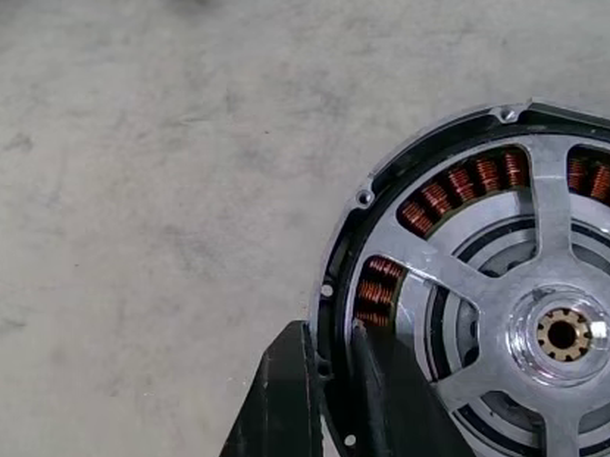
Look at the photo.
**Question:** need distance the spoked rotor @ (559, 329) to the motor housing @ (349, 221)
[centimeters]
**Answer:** 3.9cm

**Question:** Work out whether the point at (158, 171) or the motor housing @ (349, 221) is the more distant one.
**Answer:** the point at (158, 171)

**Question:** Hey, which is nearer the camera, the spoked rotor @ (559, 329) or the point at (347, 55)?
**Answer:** the spoked rotor @ (559, 329)

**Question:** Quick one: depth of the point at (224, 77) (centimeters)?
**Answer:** 19.3cm

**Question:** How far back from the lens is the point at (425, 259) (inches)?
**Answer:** 3.8in

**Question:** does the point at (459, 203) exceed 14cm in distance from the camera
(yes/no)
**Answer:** no

